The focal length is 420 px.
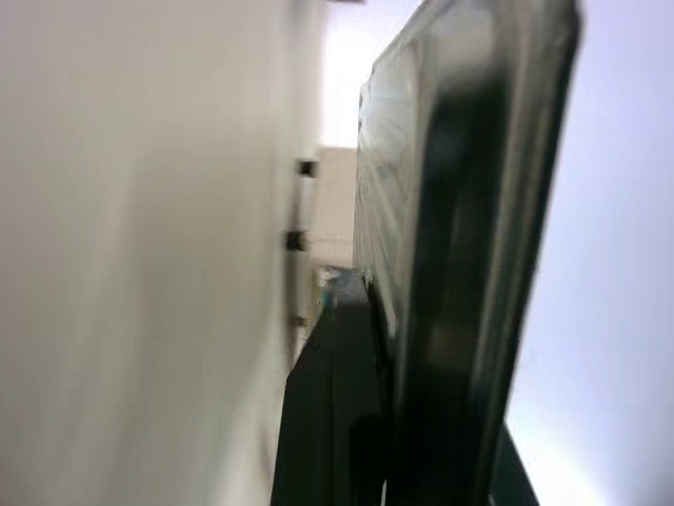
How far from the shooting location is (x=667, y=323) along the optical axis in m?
0.759

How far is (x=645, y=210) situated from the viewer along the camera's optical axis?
718 mm

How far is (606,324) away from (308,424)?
0.881m

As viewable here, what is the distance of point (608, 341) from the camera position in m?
0.779

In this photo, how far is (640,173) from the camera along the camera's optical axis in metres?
0.709

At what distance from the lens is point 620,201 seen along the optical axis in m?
0.719

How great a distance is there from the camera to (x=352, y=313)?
2.78 inches

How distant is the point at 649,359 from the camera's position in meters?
0.784

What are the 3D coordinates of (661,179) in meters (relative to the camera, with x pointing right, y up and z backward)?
(0.561, 0.129, -0.708)

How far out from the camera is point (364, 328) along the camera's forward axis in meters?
0.068

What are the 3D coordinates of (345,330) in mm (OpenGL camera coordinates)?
(1, -12, -67)

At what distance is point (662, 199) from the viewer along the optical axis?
0.713m

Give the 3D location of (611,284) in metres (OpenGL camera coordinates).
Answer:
(0.499, -0.054, -0.748)
